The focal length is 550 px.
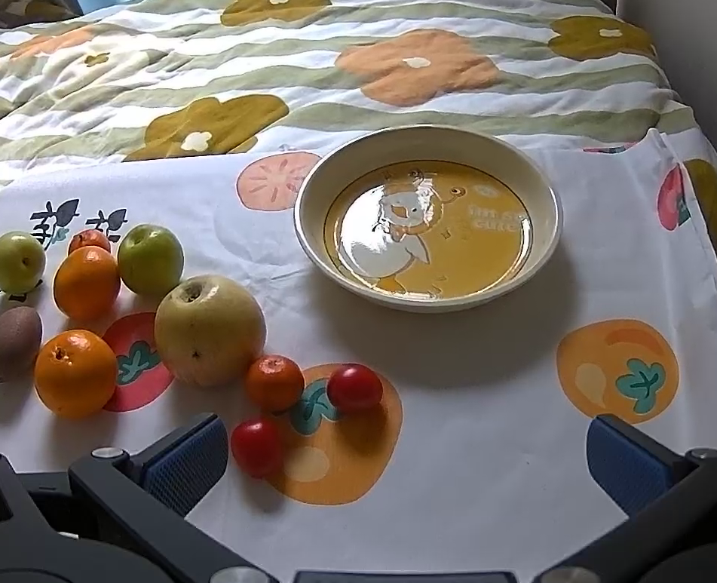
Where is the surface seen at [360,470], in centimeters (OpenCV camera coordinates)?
(0.0, 10.5, 32.1)

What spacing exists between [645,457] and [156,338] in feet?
1.01

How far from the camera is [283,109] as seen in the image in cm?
88.4

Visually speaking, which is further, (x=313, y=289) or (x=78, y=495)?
(x=313, y=289)

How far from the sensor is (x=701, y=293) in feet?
1.07

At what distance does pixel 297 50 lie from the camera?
3.352 ft

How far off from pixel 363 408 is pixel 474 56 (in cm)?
83.5

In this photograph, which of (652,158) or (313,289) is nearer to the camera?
(313,289)

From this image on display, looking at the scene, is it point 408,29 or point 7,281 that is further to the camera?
point 408,29

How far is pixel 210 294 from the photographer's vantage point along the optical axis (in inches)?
13.45

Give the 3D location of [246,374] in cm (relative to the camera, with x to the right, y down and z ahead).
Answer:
(-6.9, 5.1, 34.2)

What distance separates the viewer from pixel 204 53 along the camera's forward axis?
1.08m

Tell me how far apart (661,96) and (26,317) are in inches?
37.12

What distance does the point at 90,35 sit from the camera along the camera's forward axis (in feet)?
3.78

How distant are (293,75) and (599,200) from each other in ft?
2.22

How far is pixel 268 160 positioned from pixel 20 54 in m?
1.07

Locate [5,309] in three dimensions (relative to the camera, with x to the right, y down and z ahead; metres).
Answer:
(-0.311, 0.017, 0.424)

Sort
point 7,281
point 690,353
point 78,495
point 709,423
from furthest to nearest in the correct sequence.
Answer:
1. point 7,281
2. point 690,353
3. point 709,423
4. point 78,495

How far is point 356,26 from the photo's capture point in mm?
1071

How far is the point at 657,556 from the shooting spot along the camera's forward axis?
0.192 feet

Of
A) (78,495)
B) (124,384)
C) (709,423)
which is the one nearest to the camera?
(78,495)

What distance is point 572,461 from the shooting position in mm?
311

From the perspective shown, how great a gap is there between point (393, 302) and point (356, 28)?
0.89 m
